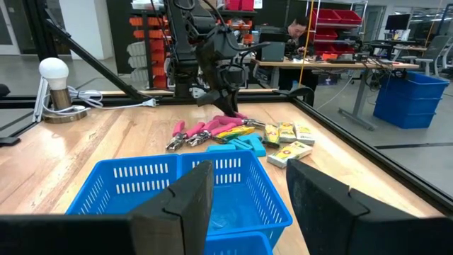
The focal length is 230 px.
How far should the fingers shift up or down, in the wrist frame, to be in line with the blue two-part tray at pixel <121, 191>? Round it. Use a full sentence.
The vertical component of the blue two-part tray at pixel <121, 191>'s offset from the gripper axis, in the wrist image, is 15 centimetres down.
Align with the blue two-part tray at pixel <121, 191>: left or right? Use a full sentence.
To bring the tool in line with the blue two-part tray at pixel <121, 191>, nudge it left.
tcp to the blue two-part tray at pixel <121, 191> along the approach axis, how far
Round it. Use a full sentence.
Looking down the gripper's axis, the fingertips are behind the blue two-part tray at pixel <121, 191> by 19 centimetres.
